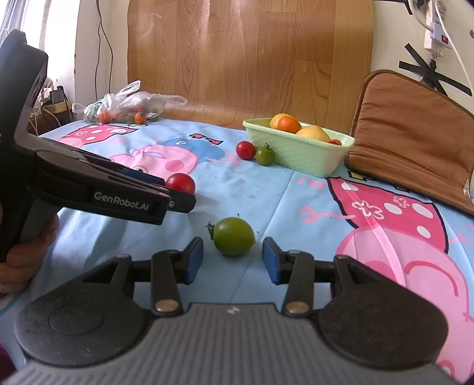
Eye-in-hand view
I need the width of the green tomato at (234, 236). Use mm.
Approximately 27 mm.
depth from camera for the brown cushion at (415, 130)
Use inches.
Approximately 14.0 in.
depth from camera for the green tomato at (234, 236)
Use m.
Approximately 0.139 m.
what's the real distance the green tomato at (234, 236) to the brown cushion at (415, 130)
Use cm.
Approximately 49.3 cm.
